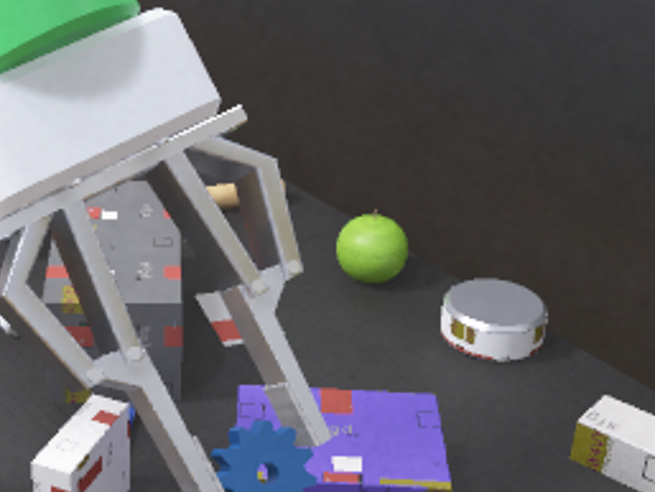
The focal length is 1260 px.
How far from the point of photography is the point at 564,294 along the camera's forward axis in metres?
1.352

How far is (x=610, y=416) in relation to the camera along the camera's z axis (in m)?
0.931

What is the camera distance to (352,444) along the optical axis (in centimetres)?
83.7

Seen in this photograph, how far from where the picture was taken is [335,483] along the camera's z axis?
2.629 ft

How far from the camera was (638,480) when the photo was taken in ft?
2.991

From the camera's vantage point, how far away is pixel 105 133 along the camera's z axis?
0.403 m

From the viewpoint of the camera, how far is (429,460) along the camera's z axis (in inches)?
32.64

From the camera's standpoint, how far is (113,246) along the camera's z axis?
0.995m
